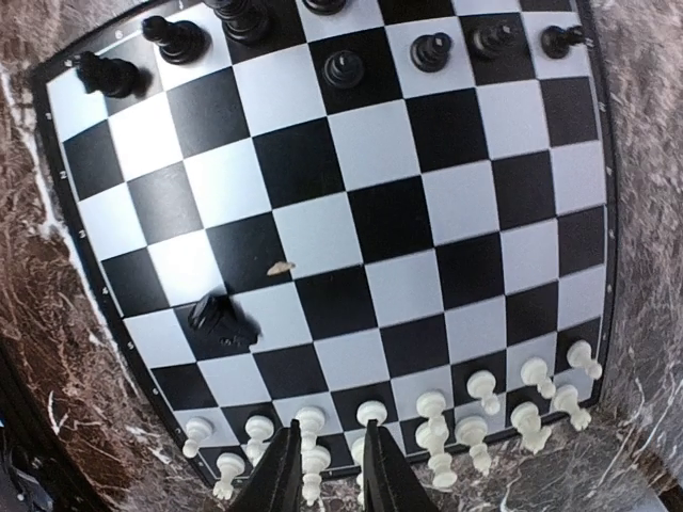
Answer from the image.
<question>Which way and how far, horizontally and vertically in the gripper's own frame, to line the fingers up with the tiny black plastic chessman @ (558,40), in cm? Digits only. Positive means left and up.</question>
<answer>-9.7, 12.1</answer>
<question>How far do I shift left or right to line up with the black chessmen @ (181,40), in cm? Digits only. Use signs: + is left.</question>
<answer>5.8</answer>
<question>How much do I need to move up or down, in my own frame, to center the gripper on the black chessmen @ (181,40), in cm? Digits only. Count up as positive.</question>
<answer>11.2</answer>
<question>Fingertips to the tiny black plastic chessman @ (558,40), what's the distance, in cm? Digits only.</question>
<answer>17.6</answer>
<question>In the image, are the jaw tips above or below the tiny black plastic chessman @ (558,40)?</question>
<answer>below</answer>
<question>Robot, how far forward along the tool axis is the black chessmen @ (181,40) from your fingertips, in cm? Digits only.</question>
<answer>7.8</answer>
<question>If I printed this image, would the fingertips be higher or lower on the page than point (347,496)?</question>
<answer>higher</answer>
